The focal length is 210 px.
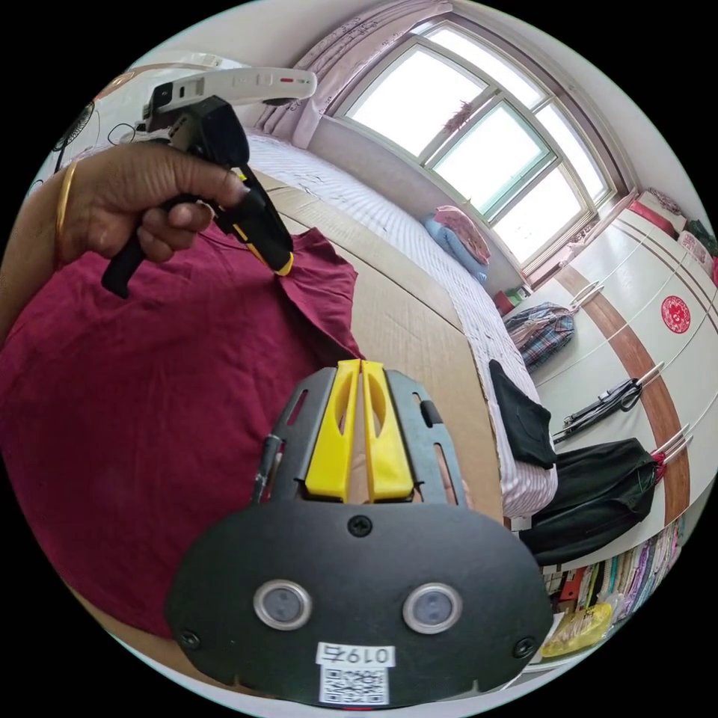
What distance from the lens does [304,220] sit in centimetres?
69.8

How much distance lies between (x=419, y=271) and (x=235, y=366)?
1.114 metres

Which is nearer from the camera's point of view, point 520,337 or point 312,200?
point 312,200

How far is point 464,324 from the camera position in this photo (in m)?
1.199

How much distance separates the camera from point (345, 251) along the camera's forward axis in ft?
2.354

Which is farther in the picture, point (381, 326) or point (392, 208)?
point (392, 208)

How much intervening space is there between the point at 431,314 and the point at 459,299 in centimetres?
85.7

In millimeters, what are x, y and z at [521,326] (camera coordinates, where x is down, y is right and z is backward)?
(-663, 2683, -2797)

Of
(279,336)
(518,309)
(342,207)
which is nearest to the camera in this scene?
(279,336)

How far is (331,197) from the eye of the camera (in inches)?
48.80

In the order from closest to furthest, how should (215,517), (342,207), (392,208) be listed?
(215,517) < (342,207) < (392,208)

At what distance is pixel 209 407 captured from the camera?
0.245 meters

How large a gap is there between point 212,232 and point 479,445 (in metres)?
0.967

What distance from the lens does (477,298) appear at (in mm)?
2001

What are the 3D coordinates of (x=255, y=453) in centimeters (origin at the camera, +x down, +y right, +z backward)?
(12.0, -14.4, -25.1)

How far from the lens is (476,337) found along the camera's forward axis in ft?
3.944

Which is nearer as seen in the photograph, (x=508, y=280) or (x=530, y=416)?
(x=530, y=416)

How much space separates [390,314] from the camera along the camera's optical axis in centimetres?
63.3

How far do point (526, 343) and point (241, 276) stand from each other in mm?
3726

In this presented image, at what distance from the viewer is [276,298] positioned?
400mm

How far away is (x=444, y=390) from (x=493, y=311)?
85.37 inches

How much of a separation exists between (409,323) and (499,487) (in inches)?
24.67

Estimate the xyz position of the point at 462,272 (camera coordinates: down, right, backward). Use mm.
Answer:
(-1192, 1307, -2300)
